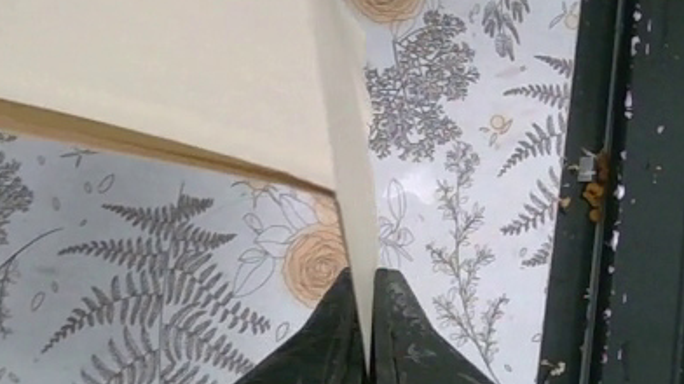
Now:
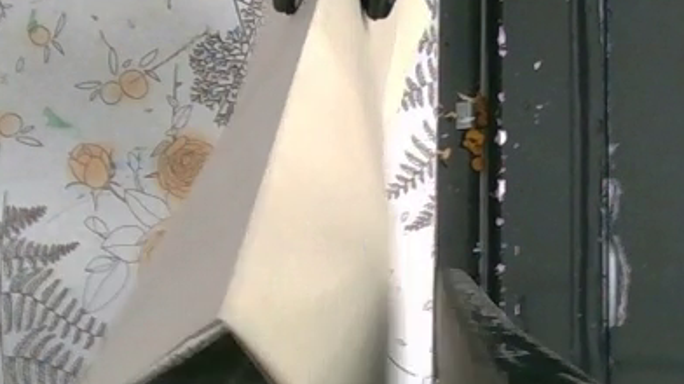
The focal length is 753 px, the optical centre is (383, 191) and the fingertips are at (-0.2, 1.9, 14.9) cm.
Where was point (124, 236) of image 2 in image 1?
[275, 234]
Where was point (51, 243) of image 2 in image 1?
[213, 231]
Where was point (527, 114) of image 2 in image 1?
[647, 173]
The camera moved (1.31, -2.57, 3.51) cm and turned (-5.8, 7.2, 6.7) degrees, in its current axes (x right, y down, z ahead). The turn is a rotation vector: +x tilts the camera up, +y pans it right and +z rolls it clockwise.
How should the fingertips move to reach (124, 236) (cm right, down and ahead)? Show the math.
In image 1: (275, 234)
Lens distortion: small
Without the rotation = (275, 234) rotated by (5.8, -7.2, -6.7) degrees = (178, 176)
Parallax in y = 176 - 236 = -60 px
Pixels from centre = 176 - 191 = -15 px
Depth = (focal length * move down - pixels from centre * move ahead) / parallax = (753 * (-2.57) - (-15) * 3.51) / (-60) = (-1935.21 - (-52.65)) / (-60) = -1882.56 / (-60) = 31.4 cm
Right of the camera = (x - centre x) * depth / focal length = (124 - 383) * 31.4 / 753 = -10.8 cm
Down from the camera = (y - centre y) * depth / focal length = (236 - 191) * 31.4 / 753 = 1.9 cm
Offset = (right, down, depth) - fingertips = (-10.8, 1.9, 31.4) - (-0.2, 1.9, 14.9) = (-10.6, 0.0, 16.5) cm
Between the fingers? no
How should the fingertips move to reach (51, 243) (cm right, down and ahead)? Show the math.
In image 1: (213, 231)
Lens distortion: small
Without the rotation = (213, 231) rotated by (5.8, -7.2, -6.7) degrees = (112, 181)
Parallax in y = 181 - 243 = -62 px
Pixels from centre = 181 - 191 = -10 px
Depth = (focal length * move down - pixels from centre * move ahead) / parallax = (753 * (-2.57) - (-10) * 3.51) / (-62) = (-1935.21 - (-35.1)) / (-62) = -1900.11 / (-62) = 30.6 cm
Right of the camera = (x - centre x) * depth / focal length = (51 - 383) * 30.6 / 753 = -13.5 cm
Down from the camera = (y - centre y) * depth / focal length = (243 - 191) * 30.6 / 753 = 2.1 cm
Offset = (right, down, depth) - fingertips = (-13.5, 2.1, 30.6) - (-0.2, 1.9, 14.9) = (-13.3, 0.2, 15.7) cm
Between the fingers? no
